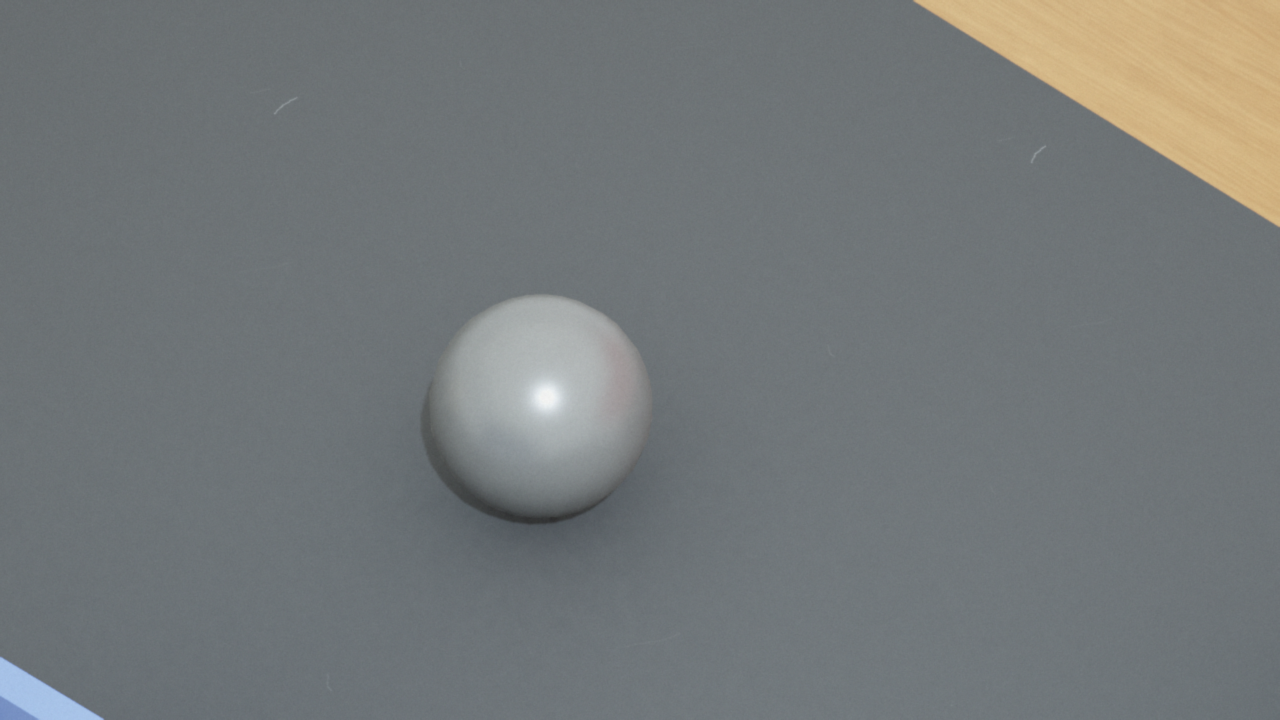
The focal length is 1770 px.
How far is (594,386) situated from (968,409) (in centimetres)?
12.2

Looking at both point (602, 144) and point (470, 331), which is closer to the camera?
point (470, 331)

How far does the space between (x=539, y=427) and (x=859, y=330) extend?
0.421ft

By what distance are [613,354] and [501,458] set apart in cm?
3.8

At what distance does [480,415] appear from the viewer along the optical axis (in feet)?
1.400

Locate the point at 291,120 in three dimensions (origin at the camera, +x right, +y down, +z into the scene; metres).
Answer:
(-0.112, -0.077, 0.571)

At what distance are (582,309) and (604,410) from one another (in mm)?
29

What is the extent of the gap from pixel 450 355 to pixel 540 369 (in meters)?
0.027

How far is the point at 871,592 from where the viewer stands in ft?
1.476

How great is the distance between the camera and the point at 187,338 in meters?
0.503

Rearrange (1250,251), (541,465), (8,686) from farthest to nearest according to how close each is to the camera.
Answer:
(1250,251) > (541,465) > (8,686)

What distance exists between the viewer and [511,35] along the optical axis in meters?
0.607

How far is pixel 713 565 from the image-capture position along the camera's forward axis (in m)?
0.454

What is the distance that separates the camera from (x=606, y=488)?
441 millimetres

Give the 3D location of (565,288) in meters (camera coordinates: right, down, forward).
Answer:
(-0.022, -0.021, 0.522)

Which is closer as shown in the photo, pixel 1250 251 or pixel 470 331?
pixel 470 331

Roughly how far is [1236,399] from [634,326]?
6.76 inches

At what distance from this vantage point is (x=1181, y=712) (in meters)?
0.428

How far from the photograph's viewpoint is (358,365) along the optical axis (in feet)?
1.634

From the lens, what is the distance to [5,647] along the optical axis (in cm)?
43.0

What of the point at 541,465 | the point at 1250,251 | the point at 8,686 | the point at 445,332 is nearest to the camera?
the point at 8,686

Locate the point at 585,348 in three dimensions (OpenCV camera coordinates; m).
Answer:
(-0.013, -0.003, 0.430)

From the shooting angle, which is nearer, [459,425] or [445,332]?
[459,425]
